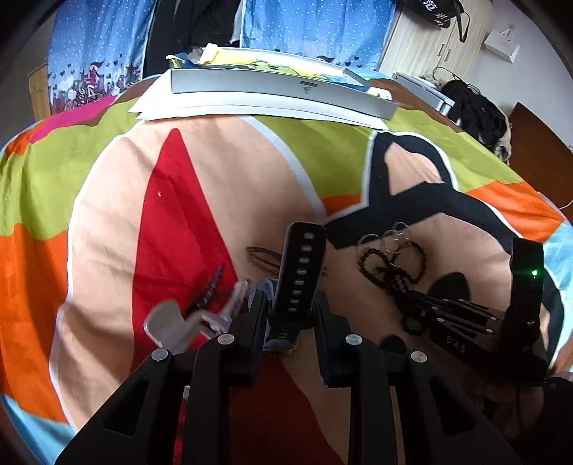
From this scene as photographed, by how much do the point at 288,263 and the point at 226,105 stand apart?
22.7cm

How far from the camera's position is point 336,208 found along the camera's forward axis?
0.788 ft

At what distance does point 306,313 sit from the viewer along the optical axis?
10.0 cm

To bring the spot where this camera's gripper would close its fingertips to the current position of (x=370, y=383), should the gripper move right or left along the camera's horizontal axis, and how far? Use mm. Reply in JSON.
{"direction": "right", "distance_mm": 24}

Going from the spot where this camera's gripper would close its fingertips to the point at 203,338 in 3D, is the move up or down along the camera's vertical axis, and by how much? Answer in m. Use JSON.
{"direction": "down", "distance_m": 0.044}

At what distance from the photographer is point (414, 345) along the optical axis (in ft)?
0.547

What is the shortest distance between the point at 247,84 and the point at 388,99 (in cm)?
21.7

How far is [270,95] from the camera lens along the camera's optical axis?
0.247 m

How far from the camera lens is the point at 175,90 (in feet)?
0.682

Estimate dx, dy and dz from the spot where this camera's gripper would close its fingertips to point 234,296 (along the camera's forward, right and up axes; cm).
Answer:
(5.2, -4.6, -1.3)

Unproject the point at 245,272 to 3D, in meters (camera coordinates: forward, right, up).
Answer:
(0.198, -0.039, -0.029)

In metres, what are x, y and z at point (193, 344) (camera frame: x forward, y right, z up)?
(0.146, -0.073, -0.081)

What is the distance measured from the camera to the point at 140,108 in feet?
0.613

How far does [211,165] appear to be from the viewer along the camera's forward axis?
0.677ft

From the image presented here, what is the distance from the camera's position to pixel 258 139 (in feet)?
0.727

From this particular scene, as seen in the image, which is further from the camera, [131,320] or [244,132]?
[244,132]

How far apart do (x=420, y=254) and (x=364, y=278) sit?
98 mm

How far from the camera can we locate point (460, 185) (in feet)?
1.053

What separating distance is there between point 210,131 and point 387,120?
0.990ft

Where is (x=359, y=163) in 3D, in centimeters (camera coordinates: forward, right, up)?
(24.6, 8.7, 9.4)

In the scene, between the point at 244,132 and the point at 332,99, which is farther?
the point at 332,99

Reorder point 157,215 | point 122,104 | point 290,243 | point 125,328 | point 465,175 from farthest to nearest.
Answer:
point 465,175 → point 122,104 → point 157,215 → point 125,328 → point 290,243

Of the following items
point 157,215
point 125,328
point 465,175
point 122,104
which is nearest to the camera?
point 125,328

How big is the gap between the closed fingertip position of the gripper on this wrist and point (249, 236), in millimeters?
95

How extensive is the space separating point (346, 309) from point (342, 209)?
11.2 centimetres

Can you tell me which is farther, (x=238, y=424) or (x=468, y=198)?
(x=468, y=198)

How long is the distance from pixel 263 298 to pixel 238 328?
0.085 ft
